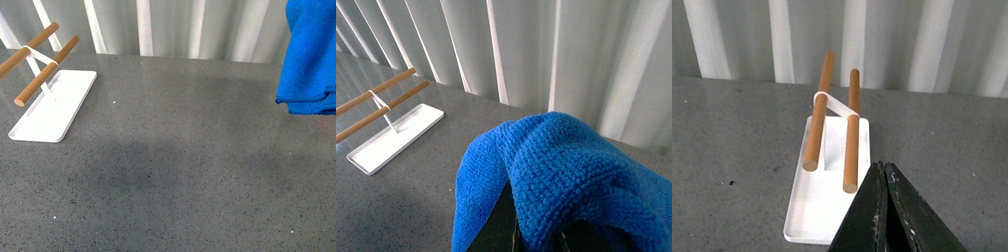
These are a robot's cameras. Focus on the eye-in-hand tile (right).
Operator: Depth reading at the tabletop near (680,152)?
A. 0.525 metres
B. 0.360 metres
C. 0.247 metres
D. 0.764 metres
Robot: A.
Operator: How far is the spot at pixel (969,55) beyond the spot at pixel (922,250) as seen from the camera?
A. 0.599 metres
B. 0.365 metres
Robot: A.
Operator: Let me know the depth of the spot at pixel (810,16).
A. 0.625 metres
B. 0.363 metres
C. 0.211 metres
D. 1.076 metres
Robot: A.
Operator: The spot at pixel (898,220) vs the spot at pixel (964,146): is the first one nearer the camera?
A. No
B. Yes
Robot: B.
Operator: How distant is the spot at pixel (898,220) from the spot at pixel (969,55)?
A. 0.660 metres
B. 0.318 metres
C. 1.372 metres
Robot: A.
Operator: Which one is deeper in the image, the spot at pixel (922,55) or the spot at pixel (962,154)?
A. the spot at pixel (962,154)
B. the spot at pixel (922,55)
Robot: B.
